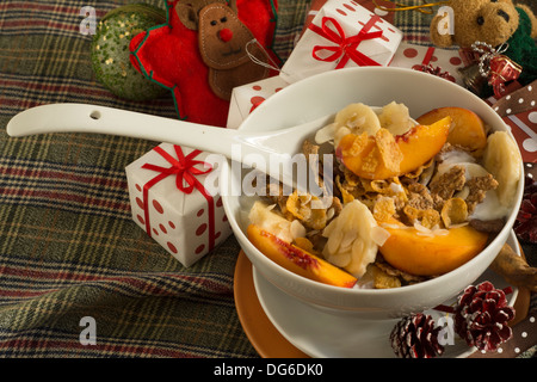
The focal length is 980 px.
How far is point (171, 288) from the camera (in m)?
0.52
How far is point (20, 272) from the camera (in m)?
0.54
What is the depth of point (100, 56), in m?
0.59
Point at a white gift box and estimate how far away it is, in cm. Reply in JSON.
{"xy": [178, 201], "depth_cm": 52.5}
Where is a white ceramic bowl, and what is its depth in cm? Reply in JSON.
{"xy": [329, 103], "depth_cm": 51.9}
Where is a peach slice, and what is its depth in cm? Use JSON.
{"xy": [405, 148], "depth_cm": 47.4}
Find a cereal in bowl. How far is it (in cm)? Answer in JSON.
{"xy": [392, 198], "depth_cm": 46.4}
